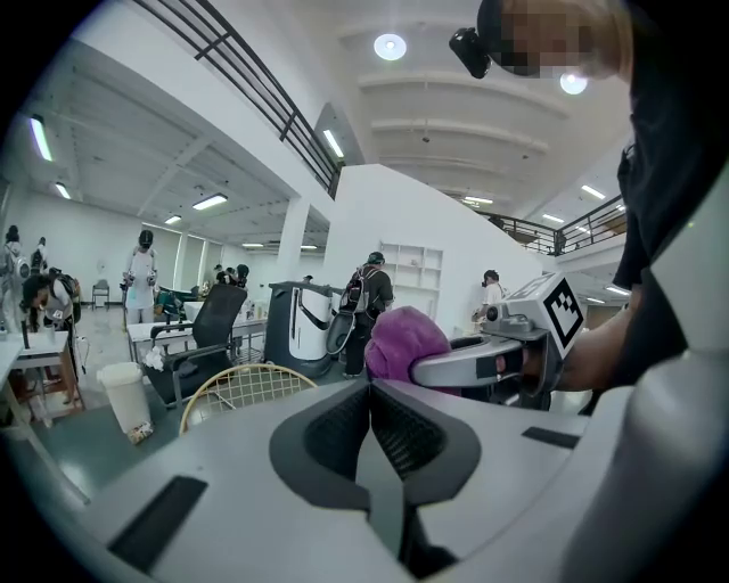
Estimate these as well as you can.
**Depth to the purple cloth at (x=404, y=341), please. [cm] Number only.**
15.4

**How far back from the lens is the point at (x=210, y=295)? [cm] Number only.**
106.0

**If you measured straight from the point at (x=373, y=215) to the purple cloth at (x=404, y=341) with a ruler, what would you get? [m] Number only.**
3.106

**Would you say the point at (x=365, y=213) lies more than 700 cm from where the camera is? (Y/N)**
N

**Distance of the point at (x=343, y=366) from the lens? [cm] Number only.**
226.3

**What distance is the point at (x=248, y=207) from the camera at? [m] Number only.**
3.150

